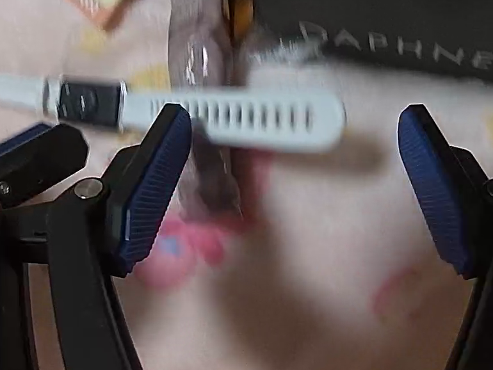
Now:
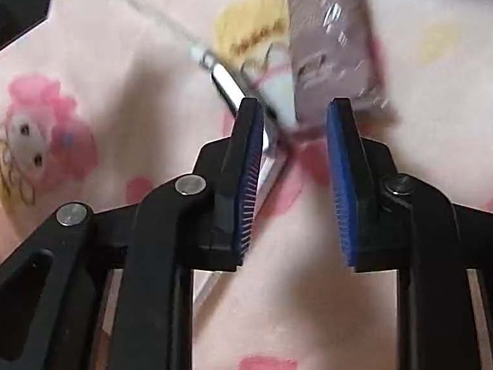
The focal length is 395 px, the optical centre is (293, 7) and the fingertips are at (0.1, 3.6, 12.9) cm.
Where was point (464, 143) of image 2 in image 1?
[348, 241]
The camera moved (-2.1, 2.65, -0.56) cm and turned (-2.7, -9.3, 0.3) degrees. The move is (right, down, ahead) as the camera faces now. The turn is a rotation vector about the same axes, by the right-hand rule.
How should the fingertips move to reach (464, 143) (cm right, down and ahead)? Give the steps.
Same point in image 1: (348, 241)
Lens distortion: too large to triangulate
Depth ≈ 12.5 cm
Right of the camera ≈ 6.1 cm
Down from the camera ≈ 4.8 cm
From the fingertips = (right, down, depth) - fingertips = (6.1, 4.8, 12.5) - (0.1, 3.6, 12.9) = (6.0, 1.2, -0.4) cm
If I closed now, would that point be between the fingertips? no
